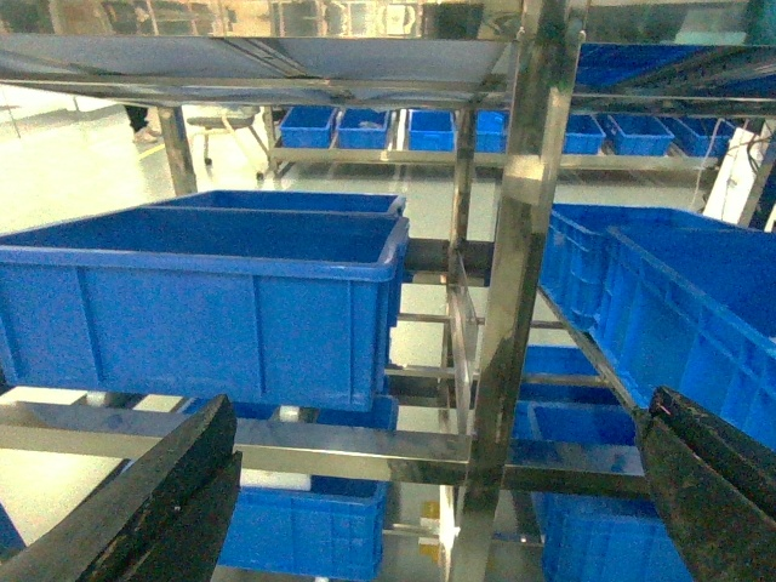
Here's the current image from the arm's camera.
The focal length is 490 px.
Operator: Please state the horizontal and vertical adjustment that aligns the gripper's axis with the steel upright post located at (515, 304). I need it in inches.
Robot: 3.4in right, then 5.3in down
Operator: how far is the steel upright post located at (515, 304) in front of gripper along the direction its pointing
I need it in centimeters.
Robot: 26.7cm
